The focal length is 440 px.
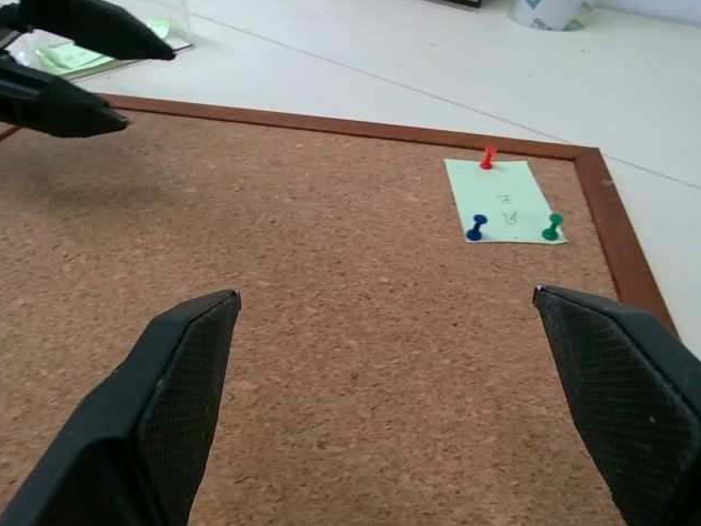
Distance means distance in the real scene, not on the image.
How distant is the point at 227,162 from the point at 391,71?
208 millimetres

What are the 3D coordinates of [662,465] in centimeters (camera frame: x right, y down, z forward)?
(4.5, 2.9, 6.2)

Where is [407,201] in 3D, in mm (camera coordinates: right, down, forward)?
(30, -32, 230)

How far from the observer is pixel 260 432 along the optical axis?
138mm

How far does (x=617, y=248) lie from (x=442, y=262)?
86 mm

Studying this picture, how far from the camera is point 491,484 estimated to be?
0.13 m

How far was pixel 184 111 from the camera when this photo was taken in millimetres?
297

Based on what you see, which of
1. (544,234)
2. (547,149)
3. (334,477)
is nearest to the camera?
(334,477)

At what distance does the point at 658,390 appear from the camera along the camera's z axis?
63 mm

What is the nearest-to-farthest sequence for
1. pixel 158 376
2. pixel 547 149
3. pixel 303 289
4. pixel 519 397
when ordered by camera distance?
1. pixel 158 376
2. pixel 519 397
3. pixel 303 289
4. pixel 547 149

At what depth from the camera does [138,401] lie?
60mm

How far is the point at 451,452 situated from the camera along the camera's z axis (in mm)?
135

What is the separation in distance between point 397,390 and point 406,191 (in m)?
0.12

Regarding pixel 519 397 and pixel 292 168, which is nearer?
pixel 519 397

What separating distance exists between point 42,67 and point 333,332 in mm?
356

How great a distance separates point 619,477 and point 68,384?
0.16m

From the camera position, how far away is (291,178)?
243 mm

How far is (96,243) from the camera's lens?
19.9 centimetres

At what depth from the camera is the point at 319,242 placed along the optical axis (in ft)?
0.67

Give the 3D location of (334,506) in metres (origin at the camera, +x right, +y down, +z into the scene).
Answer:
(-0.004, 0.070, 0.123)

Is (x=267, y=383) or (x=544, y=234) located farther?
(x=544, y=234)

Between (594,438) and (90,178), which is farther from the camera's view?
(90,178)

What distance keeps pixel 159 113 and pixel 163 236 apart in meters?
0.14
